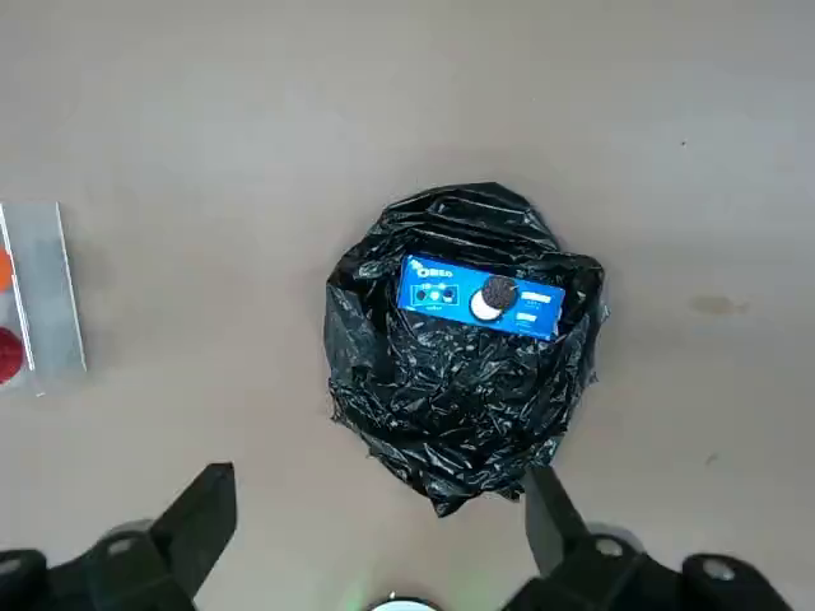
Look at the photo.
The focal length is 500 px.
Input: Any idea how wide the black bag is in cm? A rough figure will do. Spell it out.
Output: Thirty-three centimetres.
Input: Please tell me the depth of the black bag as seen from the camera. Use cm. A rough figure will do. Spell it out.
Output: Sixty-three centimetres.
